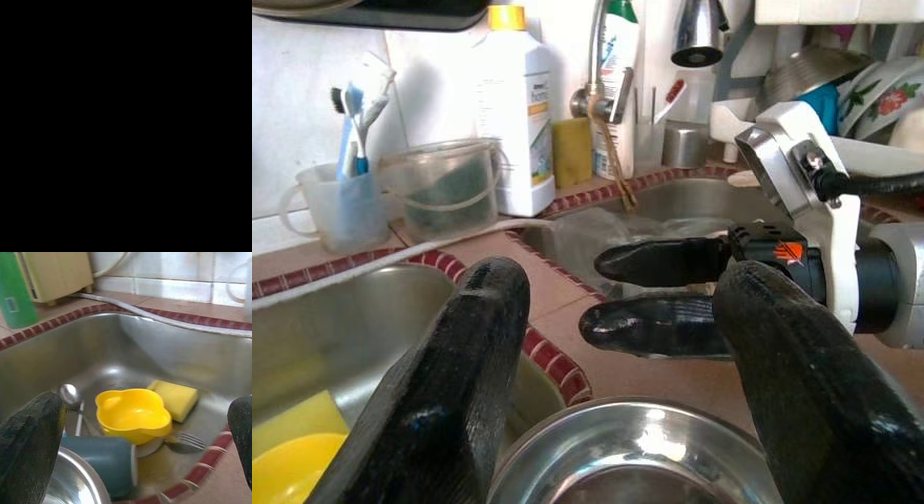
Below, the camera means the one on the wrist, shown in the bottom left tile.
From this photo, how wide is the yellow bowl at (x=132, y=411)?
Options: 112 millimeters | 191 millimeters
112 millimeters

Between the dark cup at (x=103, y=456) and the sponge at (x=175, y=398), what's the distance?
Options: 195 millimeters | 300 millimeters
195 millimeters

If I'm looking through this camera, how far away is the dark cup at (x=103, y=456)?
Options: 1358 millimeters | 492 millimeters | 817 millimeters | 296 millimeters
296 millimeters

